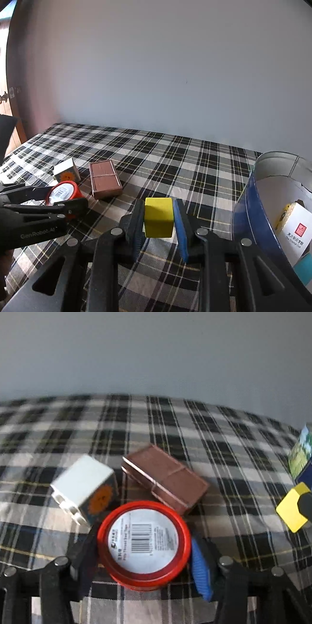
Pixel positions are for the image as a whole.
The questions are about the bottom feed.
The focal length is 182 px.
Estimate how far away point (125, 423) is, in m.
0.24
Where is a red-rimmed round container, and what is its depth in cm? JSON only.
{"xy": [144, 549], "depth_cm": 9.4}
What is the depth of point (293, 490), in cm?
10.9
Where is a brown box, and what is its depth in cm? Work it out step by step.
Position in the image: (165, 480)
Edge pixels: (131, 452), (198, 501)
Apparent span = √((198 - 131)² + (501 - 452)²) = 83 px
Actual span ≈ 7.2 cm
Depth = focal length · actual span / apparent span = 182 · 7.2 / 83 = 15.8 cm
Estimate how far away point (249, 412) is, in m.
0.33
